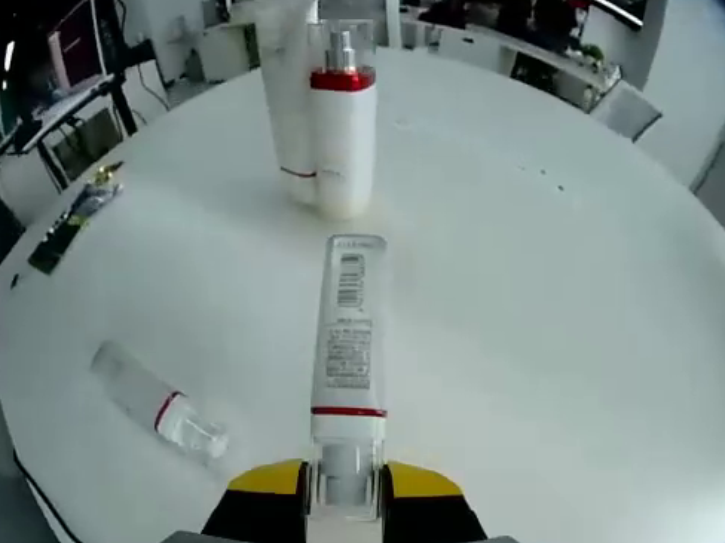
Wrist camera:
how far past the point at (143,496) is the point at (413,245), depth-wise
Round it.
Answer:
13 cm.
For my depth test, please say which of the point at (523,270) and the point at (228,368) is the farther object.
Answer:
The point at (523,270), I'd say.
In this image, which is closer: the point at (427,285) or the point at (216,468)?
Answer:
I'd say the point at (216,468).
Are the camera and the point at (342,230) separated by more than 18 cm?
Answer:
yes
